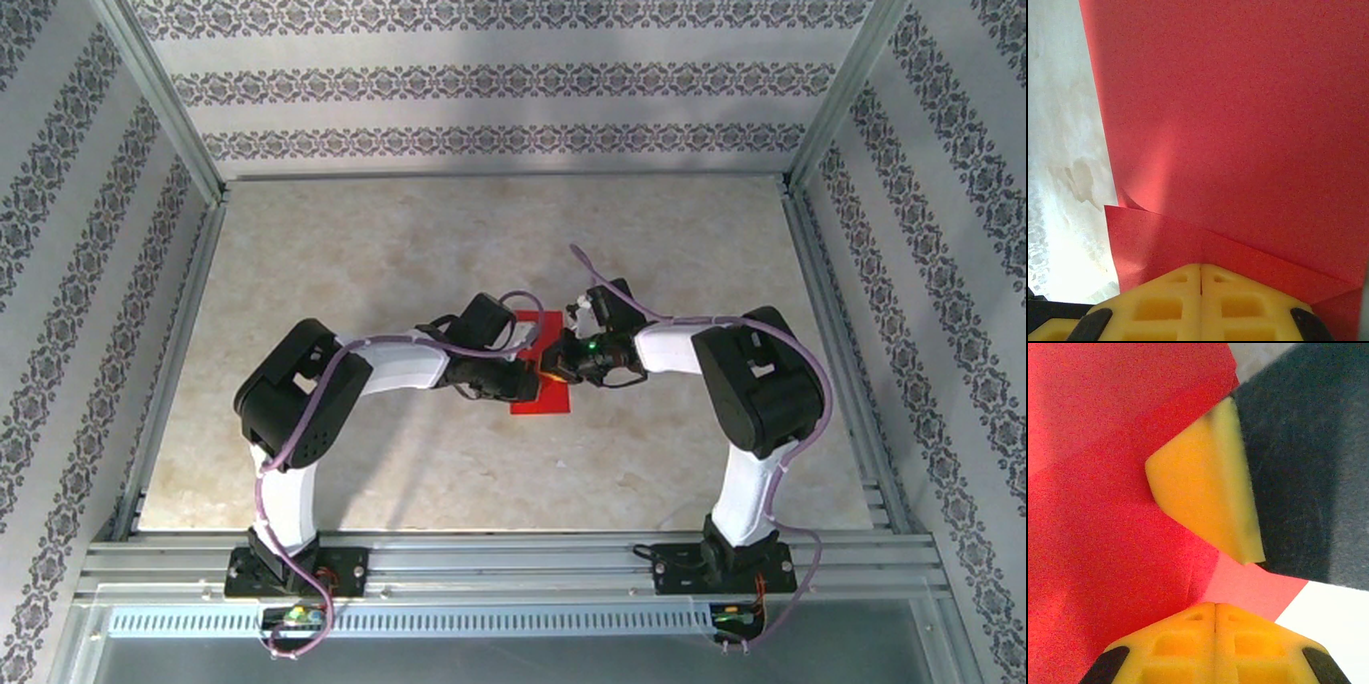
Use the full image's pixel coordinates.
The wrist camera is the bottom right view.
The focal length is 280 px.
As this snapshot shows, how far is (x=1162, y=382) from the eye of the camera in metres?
0.083

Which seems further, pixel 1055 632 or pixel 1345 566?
pixel 1055 632

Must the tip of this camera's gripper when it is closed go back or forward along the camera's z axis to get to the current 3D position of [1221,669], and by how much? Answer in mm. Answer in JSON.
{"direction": "back", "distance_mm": 37}

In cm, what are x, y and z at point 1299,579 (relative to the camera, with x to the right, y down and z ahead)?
(4.7, 3.1, 12.8)

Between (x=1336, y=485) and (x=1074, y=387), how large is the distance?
2.56 inches

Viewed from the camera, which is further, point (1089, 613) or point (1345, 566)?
point (1089, 613)

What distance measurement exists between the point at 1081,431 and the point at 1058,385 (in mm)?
11

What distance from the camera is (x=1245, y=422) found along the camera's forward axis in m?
0.047

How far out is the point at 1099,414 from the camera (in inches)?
2.92

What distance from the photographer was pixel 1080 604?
75mm

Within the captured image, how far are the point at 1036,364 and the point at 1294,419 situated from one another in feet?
0.197

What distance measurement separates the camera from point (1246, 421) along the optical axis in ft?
0.154

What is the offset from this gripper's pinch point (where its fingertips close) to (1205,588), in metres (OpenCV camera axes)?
(-0.003, -0.009, 0.004)

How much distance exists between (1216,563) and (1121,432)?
0.053 metres

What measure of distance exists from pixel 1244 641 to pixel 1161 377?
0.078 m

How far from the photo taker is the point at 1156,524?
3.36 inches

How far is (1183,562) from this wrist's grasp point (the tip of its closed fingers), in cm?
2.2

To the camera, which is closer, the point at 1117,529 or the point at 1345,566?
the point at 1345,566

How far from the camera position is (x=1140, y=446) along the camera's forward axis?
0.081 meters

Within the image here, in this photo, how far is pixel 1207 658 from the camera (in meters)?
0.060

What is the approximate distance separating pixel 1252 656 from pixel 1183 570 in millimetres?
38

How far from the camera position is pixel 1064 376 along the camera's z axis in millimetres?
69

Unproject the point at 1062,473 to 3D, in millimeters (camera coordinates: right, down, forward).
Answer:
(-34, -10, 71)

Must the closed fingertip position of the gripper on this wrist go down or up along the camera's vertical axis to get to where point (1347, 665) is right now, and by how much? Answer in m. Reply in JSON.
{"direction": "down", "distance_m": 0.057}

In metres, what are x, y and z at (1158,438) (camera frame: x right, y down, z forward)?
(-0.012, -0.022, 0.084)
